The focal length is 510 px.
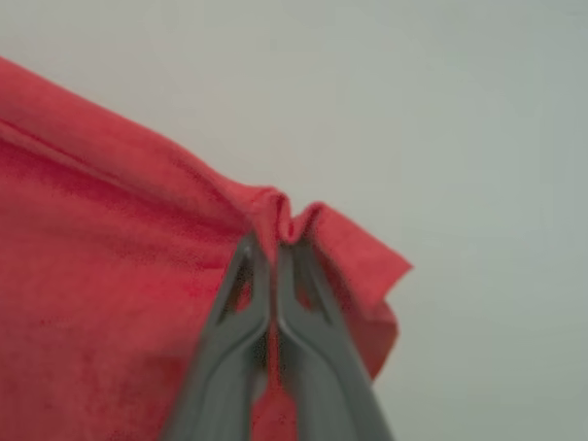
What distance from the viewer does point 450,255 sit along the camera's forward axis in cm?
30.6

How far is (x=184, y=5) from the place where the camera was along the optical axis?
11.83 inches

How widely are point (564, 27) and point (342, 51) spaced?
118 mm

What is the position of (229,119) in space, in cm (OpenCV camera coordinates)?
(-3.8, -6.0, 29.6)

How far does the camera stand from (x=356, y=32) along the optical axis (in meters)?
0.283

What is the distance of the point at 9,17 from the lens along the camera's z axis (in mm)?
301

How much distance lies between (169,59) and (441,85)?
0.159m

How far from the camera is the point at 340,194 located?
301 millimetres

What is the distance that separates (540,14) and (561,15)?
0.011m

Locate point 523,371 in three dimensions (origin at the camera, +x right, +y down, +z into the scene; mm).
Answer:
(145, 95, 325)

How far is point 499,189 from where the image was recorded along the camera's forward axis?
0.293 meters

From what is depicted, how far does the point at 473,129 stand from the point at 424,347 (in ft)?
0.456

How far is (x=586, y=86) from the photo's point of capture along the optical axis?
0.273 meters

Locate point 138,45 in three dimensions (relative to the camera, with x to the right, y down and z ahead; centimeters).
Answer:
(-9.5, -10.7, 30.4)

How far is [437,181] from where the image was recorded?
0.294m

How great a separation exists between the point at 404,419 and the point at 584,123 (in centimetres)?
21.4

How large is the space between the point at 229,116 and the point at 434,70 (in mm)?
117

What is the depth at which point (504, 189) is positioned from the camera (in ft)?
0.959
